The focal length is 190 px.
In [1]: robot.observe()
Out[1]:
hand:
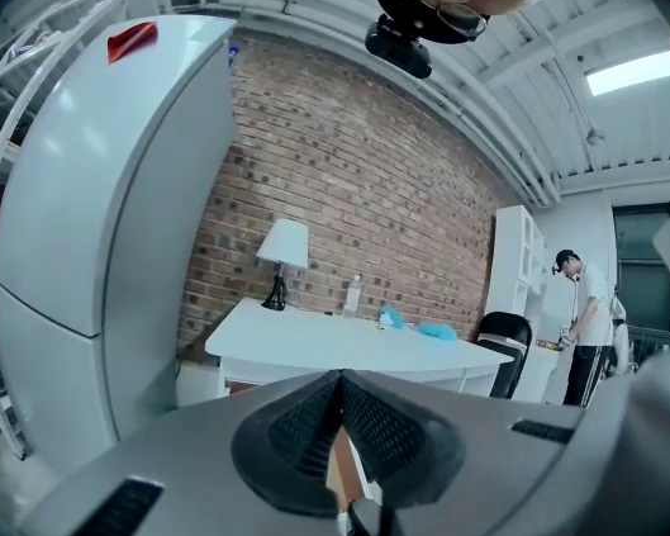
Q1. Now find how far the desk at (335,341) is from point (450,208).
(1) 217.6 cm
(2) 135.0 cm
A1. 2

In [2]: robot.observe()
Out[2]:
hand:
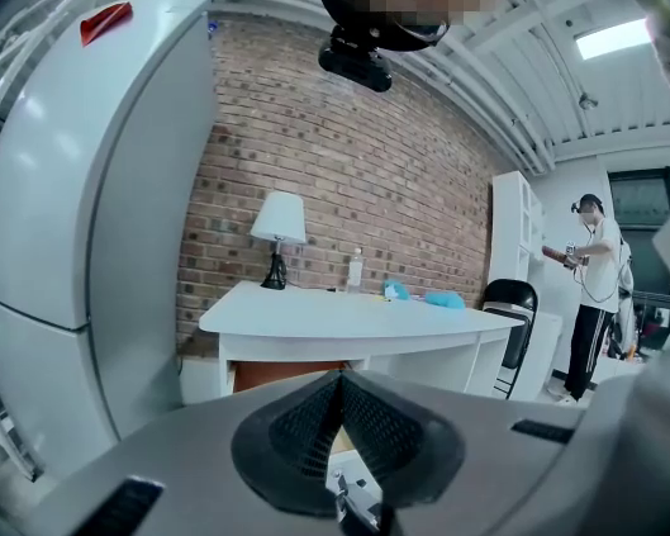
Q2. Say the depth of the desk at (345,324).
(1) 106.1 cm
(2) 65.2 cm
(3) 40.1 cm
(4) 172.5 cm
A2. 3

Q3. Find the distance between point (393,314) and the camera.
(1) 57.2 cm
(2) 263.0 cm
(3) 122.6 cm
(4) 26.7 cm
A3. 1

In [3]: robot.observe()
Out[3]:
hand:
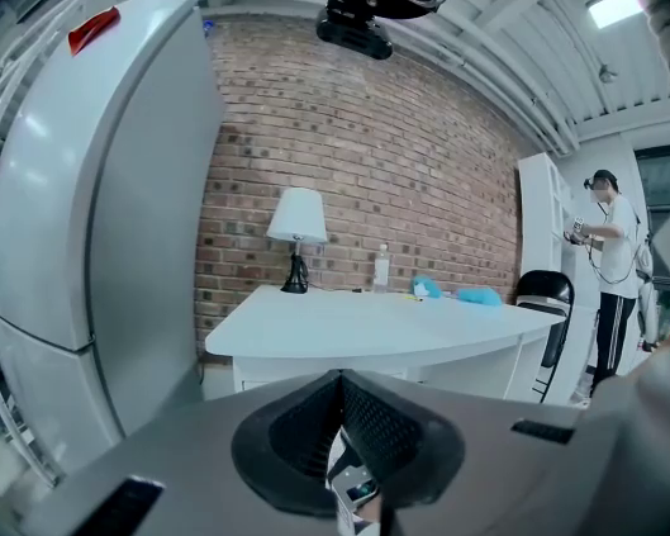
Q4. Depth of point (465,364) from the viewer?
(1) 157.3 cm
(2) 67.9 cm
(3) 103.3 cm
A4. 2

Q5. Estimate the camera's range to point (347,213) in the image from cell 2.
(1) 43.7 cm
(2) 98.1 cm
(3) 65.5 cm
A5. 2

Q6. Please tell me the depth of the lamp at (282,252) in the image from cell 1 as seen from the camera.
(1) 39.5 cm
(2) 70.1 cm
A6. 2

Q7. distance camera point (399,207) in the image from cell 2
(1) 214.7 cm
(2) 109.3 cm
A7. 2

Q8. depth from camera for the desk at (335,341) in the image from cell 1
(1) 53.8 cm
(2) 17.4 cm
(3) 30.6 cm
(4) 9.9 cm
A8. 1

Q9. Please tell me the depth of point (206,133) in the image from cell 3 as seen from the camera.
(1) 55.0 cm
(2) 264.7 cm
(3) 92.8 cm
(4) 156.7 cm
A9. 1

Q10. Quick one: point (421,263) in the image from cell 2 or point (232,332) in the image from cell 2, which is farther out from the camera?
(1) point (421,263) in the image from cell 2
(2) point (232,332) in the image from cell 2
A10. 1

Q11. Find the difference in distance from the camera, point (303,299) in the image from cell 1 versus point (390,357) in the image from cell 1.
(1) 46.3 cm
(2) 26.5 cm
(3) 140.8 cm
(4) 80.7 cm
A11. 1

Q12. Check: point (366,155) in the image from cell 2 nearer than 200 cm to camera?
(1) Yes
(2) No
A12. 1

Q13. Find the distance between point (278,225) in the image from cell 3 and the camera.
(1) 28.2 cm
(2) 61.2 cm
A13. 2

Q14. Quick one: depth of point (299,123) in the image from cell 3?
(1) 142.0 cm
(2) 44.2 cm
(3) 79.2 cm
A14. 3

